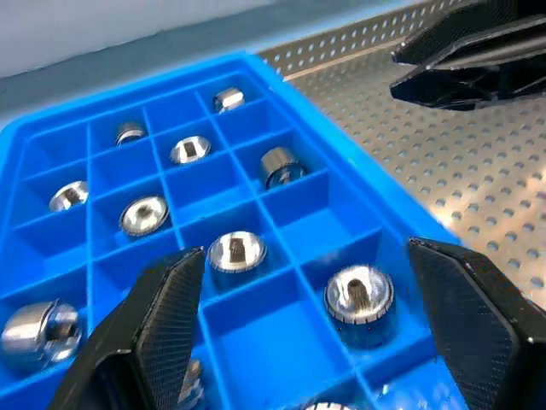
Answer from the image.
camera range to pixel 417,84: 13.1 centimetres.
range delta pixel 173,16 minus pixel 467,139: 25.0 centimetres.
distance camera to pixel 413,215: 15.7 centimetres.
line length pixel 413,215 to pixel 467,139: 16.8 centimetres.
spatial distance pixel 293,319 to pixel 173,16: 53.1 centimetres.
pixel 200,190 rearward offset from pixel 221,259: 6.0 centimetres.
